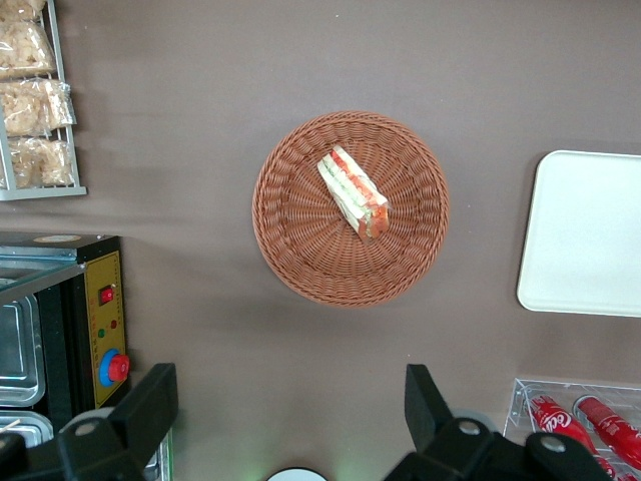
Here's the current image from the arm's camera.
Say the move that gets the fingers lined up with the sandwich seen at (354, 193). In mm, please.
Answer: Right: 55 mm, up: 61 mm
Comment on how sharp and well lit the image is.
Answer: The image is fairly sharp and evenly lit, with soft shadows.
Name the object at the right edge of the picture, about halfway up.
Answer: A white rectangular tray
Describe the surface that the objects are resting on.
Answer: A plain grey-brown tabletop
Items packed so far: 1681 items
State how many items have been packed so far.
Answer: So far, 1681 items have been packed.
